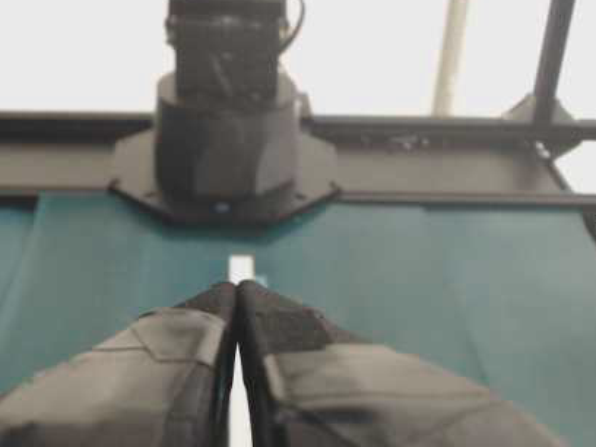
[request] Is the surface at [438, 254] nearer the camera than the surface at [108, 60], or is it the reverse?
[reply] the surface at [438, 254]
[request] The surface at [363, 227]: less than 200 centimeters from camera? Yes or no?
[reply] yes
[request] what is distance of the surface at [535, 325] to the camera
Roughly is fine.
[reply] 67 centimeters
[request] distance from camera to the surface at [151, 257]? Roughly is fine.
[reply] 70 centimeters
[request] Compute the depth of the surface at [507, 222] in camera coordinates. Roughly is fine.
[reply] 81 centimeters
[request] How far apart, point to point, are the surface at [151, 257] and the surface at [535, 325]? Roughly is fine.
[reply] 29 centimeters
